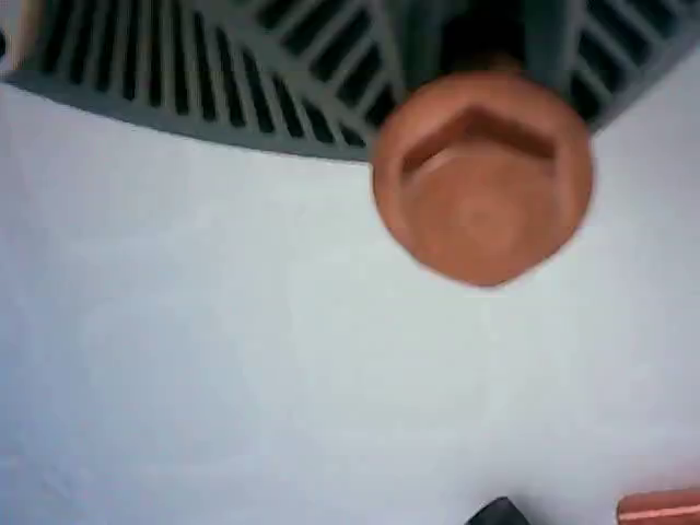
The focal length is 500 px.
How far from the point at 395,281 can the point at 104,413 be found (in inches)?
5.62

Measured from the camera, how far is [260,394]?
0.725 ft

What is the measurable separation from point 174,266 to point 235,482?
96 mm

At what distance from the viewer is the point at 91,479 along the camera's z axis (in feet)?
0.639

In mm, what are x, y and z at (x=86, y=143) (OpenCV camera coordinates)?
(-113, -51, 225)

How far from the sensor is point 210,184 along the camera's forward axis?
0.238m

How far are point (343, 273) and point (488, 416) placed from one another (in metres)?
0.102

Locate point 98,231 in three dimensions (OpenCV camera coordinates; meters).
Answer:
(-0.104, -0.011, 0.218)

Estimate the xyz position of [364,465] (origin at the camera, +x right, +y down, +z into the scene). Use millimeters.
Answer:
(12, 95, 227)

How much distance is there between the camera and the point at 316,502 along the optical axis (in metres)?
0.217

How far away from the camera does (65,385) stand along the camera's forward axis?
0.200 m

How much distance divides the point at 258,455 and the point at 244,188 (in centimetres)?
12.2

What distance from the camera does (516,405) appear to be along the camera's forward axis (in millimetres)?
257

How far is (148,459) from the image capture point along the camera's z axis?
202mm

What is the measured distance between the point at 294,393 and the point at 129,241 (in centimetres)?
10.0

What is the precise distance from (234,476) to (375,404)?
70 mm

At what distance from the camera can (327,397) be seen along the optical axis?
229mm

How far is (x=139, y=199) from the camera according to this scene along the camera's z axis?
22.6 cm
